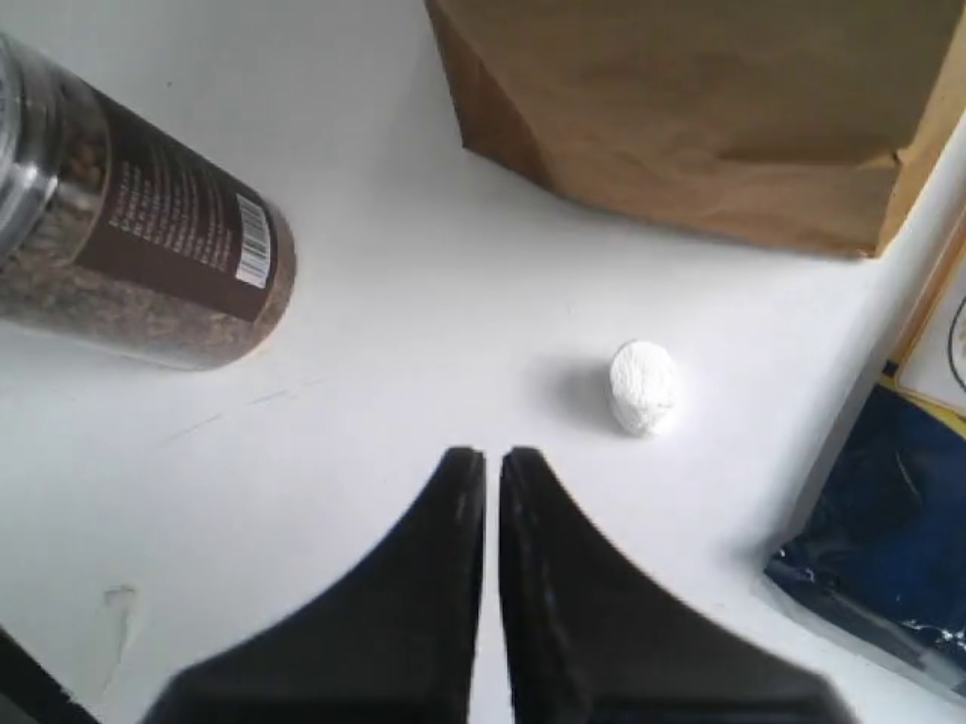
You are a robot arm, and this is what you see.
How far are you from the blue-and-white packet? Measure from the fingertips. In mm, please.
122

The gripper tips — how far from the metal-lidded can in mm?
143

